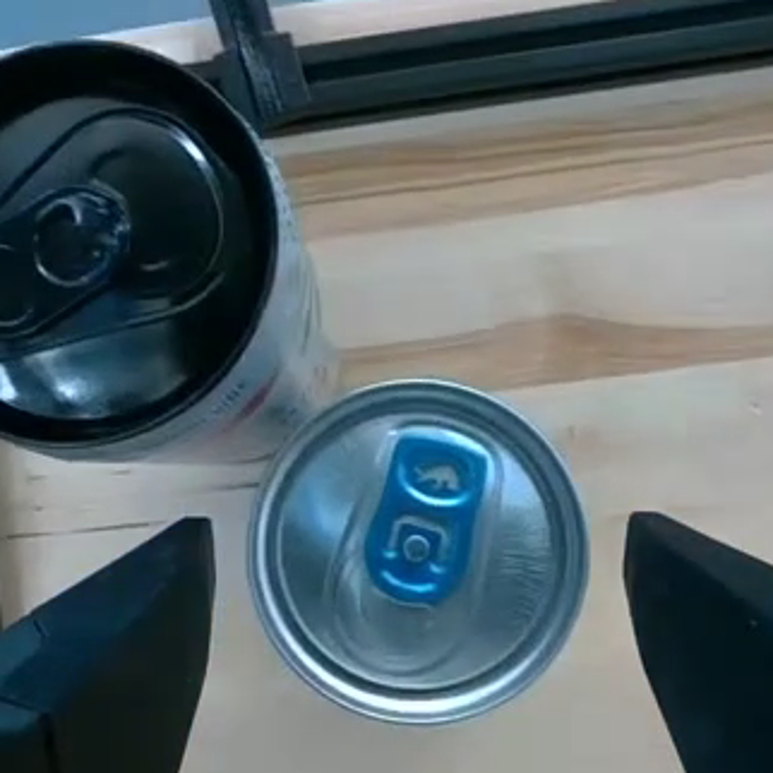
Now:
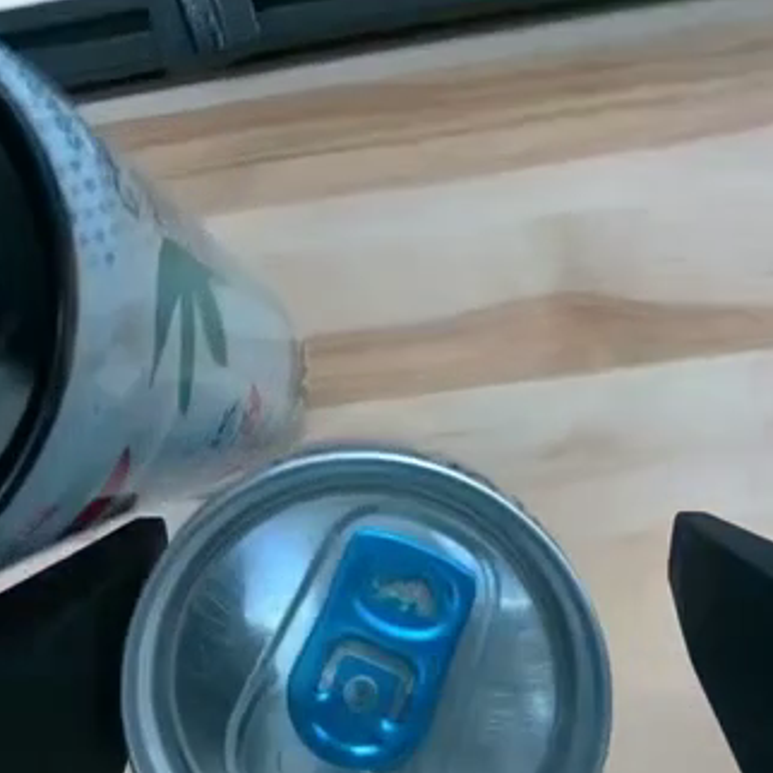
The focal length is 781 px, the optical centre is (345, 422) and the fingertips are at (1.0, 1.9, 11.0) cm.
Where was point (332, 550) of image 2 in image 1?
[391, 450]
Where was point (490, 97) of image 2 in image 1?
[494, 155]
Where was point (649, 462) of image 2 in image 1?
[621, 456]
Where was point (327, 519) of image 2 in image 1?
[387, 429]
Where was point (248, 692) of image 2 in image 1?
[337, 553]
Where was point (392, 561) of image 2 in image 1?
[430, 453]
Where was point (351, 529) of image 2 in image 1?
[403, 434]
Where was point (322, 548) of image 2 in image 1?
[384, 449]
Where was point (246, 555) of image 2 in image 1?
[340, 459]
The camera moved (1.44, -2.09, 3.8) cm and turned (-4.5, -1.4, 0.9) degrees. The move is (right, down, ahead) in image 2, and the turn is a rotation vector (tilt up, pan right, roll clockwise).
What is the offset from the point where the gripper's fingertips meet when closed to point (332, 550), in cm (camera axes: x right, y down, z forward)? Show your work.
In image 1: (391, 450)
Lens distortion: small
Corrected for the turn = (391, 450) rotated by (4.5, 1.4, -0.9) degrees = (410, 388)
Disparity in y = 388 - 550 = -162 px
Pixels from centre = 388 - 422 = -34 px
Depth = (focal length · move down - pixels from centre · move ahead) / disparity = (781 · (-2.09) - (-34) · 3.8) / (-162) = (-1632.29 - (-129.2)) / (-162) = -1503.09 / (-162) = 9.3 cm
Right of the camera = (x - centre x) · depth / focal length = (332 - 345) · 9.3 / 781 = -0.2 cm
Down from the camera = (y - centre y) · depth / focal length = (550 - 422) · 9.3 / 781 = 1.5 cm
Offset = (right, down, depth) - fingertips = (-0.2, 1.5, 9.3) - (1.0, 1.9, 11.0) = (-1.2, -0.4, -1.7) cm
Is that point where the fingertips would close? yes
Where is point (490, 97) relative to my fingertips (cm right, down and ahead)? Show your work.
In image 1: (494, 155)
Lens distortion: small
Corrected for the turn = (494, 155) rotated by (4.5, 1.4, -0.9) degrees = (514, 80)
Disparity in x = 514 - 490 = 24 px
Pixels from centre = 514 - 345 = 169 px
Depth = (focal length · move right - pixels from centre · move ahead) / disparity = (781 · 1.44 - 169 · 3.8) / 24 = (1124.64 - 642.2) / 24 = 482.44 / 24 = 20.1 cm
Right of the camera = (x - centre x) · depth / focal length = (490 - 345) · 20.1 / 781 = 3.7 cm
Down from the camera = (y - centre y) · depth / focal length = (97 - 422) · 20.1 / 781 = -8.4 cm
Offset = (right, down, depth) - fingertips = (3.7, -8.4, 20.1) - (1.0, 1.9, 11.0) = (2.7, -10.3, 9.1) cm
Is that point where the fingertips would close? no
